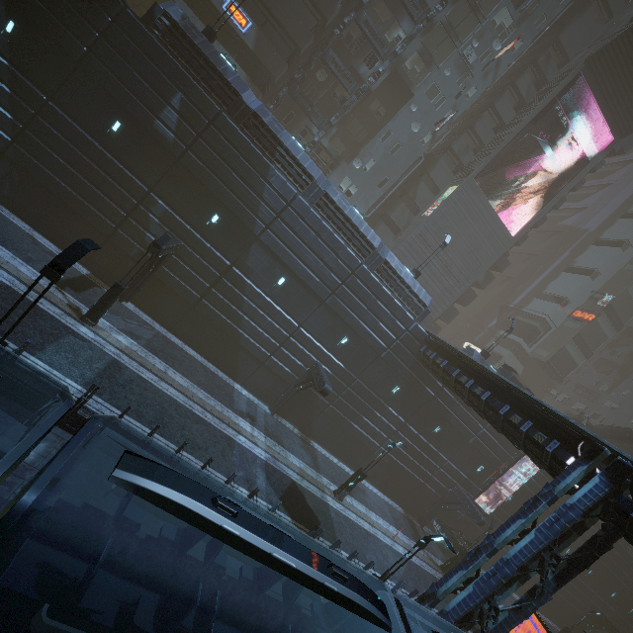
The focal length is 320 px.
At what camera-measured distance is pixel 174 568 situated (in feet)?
19.4

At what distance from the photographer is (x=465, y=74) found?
101 ft

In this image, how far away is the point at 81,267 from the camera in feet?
59.9

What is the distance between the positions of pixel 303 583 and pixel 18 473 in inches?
314

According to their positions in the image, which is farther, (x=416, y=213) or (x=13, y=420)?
(x=416, y=213)

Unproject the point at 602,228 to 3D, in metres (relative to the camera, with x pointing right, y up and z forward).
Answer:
(47.24, 14.44, 52.22)

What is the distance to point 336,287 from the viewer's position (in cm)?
2130

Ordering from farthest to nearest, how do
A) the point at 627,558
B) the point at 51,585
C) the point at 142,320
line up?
the point at 627,558
the point at 142,320
the point at 51,585

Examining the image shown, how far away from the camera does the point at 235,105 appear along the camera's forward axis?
17.8 meters

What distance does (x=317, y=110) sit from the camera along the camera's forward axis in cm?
2770

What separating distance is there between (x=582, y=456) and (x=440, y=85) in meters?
33.4

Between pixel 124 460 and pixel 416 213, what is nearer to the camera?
pixel 124 460

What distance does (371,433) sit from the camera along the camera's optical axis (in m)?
25.1

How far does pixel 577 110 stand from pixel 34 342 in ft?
232

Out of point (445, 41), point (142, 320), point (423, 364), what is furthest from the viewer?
point (445, 41)

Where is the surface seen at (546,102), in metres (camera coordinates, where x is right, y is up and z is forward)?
(22.71, 21.14, 31.25)

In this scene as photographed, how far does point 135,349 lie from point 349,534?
1563 centimetres

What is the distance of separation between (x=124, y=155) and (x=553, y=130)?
190 feet

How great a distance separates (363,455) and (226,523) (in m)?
22.8

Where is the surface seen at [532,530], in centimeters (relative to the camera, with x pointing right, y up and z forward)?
(785, -778, 1150)

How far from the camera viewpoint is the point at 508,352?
49.2 metres

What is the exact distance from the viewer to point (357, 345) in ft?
75.4

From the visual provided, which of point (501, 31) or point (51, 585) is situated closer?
point (51, 585)
